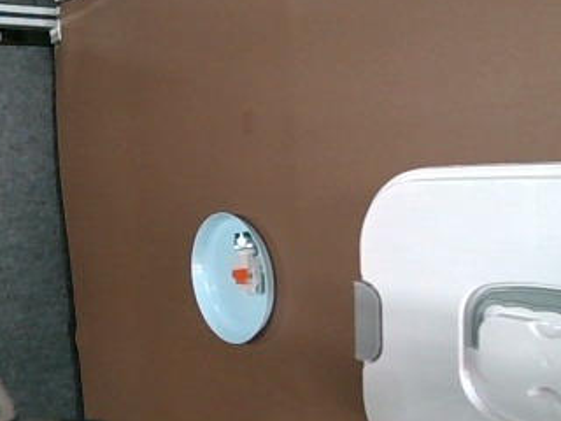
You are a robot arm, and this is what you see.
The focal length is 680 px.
The 3D distance between the spot at pixel (248, 420) and the spot at pixel (270, 402) comes to 69 millimetres.
The segment joining the spot at pixel (456, 341) and the spot at pixel (237, 381) has a length of 550 millimetres.
From the viewpoint of this photo, the spot at pixel (270, 402) is 918 millimetres away.
As far as I can tell, the spot at pixel (456, 341) is 483 millimetres from the camera.
Seen from the camera, the spot at pixel (237, 381) lies at a depth of 976 millimetres.
Of the spot at pixel (248, 420) and the spot at pixel (388, 218), the one sitting further away is the spot at pixel (248, 420).
